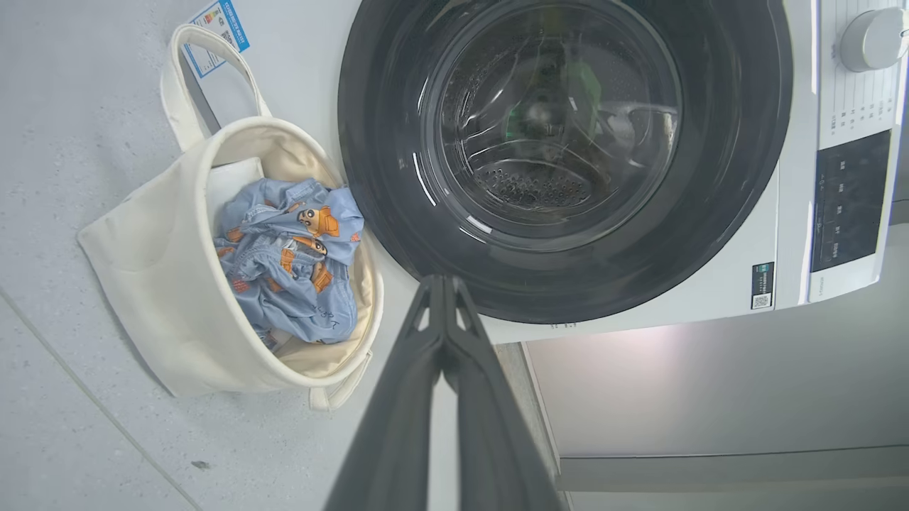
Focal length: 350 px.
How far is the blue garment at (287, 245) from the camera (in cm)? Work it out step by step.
Actual span ≈ 17.0 cm
Edges: (282, 329), (292, 182)
Span in the image = √((292 − 282)² + (329 − 182)²) = 147 px
Depth = focal length × actual span ÷ span in the image = 350 × 17.0 ÷ 147 = 40.5 cm
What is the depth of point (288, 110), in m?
0.472
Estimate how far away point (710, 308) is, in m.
0.468
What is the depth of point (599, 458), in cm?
196.4
